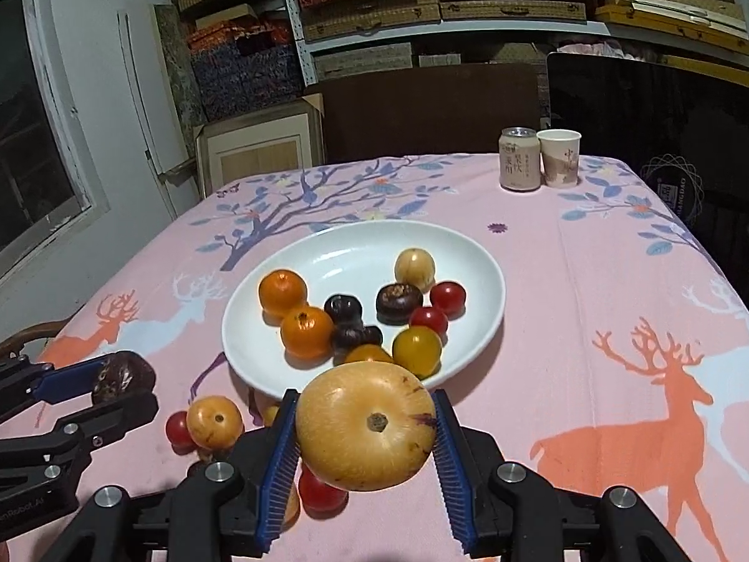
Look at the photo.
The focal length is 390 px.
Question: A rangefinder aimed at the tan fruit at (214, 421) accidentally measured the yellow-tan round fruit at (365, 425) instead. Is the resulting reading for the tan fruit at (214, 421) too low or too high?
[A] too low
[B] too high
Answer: [A]

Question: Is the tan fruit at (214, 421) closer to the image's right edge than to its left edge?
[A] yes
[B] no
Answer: [B]

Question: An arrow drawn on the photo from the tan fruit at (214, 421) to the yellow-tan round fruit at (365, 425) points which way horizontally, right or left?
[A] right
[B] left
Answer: [A]

